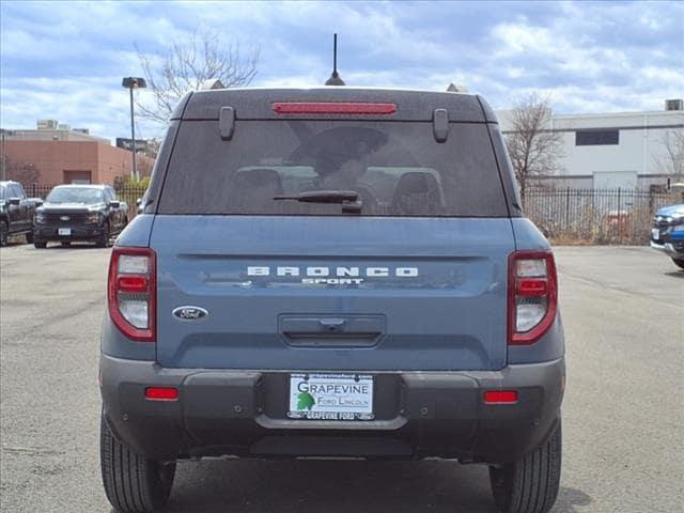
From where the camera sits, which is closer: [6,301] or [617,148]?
[6,301]

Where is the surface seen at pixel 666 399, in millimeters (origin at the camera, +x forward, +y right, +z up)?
(6711, 2626, -1155)

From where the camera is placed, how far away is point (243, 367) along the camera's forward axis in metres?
3.40

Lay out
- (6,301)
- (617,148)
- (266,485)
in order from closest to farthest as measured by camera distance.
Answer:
(266,485) < (6,301) < (617,148)

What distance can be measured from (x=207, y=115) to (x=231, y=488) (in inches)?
83.6

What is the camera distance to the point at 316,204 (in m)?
3.55

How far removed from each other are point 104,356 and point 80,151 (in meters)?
52.8

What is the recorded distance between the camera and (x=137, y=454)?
3713mm

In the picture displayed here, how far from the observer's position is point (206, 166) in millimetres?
3637

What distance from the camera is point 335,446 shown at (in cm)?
348

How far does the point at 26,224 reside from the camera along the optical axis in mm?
25031

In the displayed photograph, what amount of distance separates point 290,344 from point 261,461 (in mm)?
1936

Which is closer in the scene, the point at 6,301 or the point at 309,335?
the point at 309,335

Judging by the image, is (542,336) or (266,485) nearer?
(542,336)

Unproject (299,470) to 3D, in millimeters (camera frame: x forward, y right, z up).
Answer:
(4953, -252, -1281)

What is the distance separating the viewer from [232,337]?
3.41 m

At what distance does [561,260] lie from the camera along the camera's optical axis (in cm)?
2114

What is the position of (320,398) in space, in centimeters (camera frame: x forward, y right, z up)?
(342, -9, -58)

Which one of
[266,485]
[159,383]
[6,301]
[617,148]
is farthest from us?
[617,148]

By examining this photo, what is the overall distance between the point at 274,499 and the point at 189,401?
1.30 m

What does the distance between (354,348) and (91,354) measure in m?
5.62

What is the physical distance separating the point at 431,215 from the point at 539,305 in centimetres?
59

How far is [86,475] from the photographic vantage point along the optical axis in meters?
4.79
